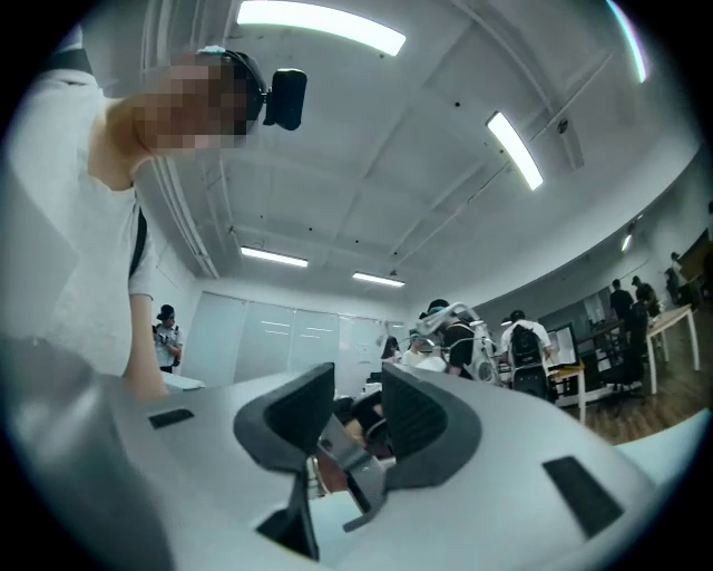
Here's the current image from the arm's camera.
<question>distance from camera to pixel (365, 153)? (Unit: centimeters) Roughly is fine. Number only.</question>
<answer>210</answer>
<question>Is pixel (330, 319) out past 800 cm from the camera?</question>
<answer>No.</answer>
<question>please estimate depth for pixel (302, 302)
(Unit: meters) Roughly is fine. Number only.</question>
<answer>4.15</answer>
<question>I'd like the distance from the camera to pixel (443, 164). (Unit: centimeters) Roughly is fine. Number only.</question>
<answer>213</answer>
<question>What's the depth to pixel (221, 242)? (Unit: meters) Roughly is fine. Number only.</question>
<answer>3.34</answer>
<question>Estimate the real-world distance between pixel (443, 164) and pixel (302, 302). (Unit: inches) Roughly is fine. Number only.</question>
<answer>162</answer>
